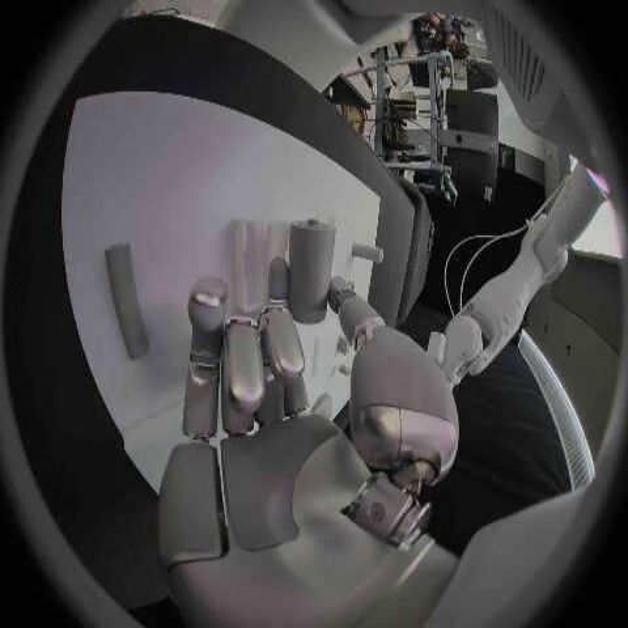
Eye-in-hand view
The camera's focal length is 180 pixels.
Operator: I'd like the distance from the camera to pixel <198, 216>. Round it.
Robot: Looking through the camera, pixel <198, 216> is about 9 cm away.
Operator: How far is pixel <270, 195> from where the picture was taken? Round it.
Robot: The estimated depth of pixel <270, 195> from the camera is 12 cm.
Operator: Depth comparison between pixel <420, 319> and pixel <387, 301>: which is farther?
Robot: Of pixel <420, 319> and pixel <387, 301>, the one with the larger depth is pixel <420, 319>.
